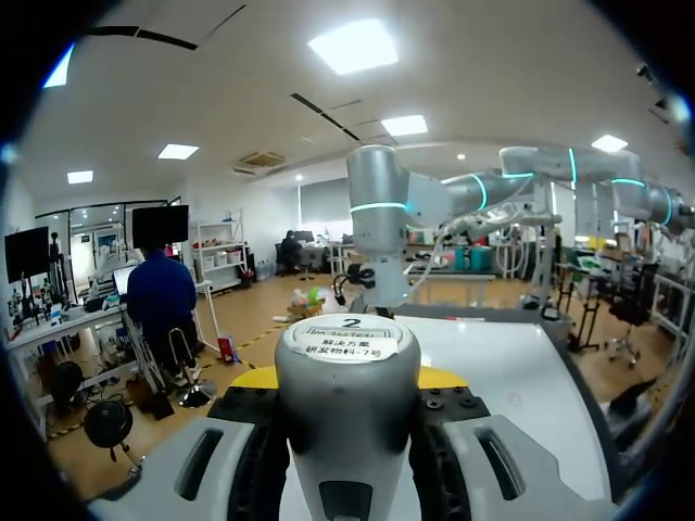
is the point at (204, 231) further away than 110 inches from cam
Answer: yes
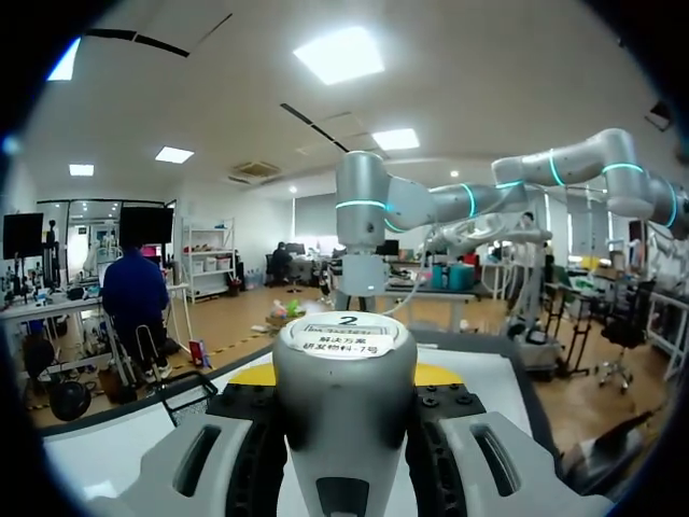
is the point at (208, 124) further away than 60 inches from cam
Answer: yes
